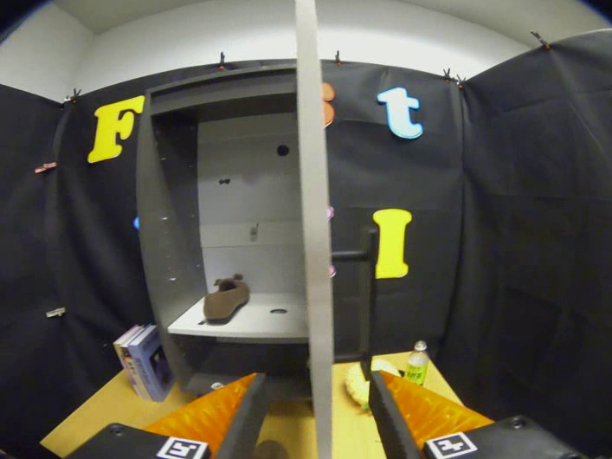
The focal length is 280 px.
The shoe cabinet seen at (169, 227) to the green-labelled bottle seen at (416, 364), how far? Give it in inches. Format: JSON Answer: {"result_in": 29.6}
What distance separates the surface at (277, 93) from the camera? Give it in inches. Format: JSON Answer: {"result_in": 20.5}
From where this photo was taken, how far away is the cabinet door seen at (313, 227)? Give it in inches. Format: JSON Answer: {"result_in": 6.6}
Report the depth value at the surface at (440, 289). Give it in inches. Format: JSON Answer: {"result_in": 43.8}
